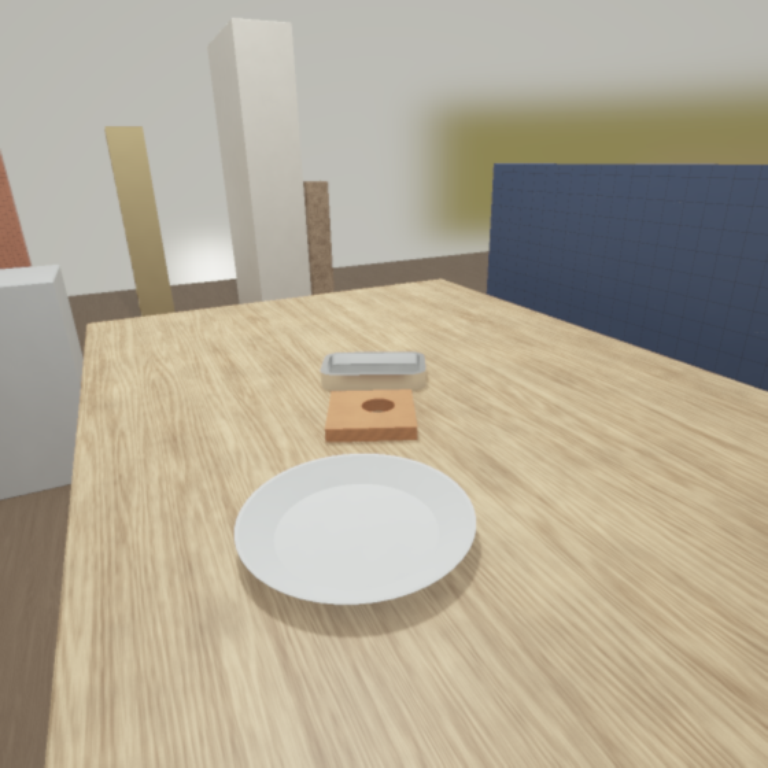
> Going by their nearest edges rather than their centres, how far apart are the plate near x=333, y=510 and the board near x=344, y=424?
0.051 metres.
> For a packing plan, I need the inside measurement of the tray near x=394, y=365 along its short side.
0.067 metres.
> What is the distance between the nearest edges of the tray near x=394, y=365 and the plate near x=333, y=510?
0.176 metres.
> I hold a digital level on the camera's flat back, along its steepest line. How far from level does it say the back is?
67 degrees.
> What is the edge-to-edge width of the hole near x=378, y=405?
0.035 metres.
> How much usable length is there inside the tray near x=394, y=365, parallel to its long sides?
0.114 metres.
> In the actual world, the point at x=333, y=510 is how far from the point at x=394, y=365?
0.307 metres.
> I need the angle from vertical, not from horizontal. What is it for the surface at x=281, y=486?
59 degrees.
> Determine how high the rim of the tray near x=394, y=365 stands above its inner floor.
0.014 metres.
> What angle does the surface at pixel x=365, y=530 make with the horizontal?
0 degrees.
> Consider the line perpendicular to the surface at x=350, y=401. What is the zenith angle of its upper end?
0 degrees.
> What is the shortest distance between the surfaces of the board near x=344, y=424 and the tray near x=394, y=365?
0.032 metres.
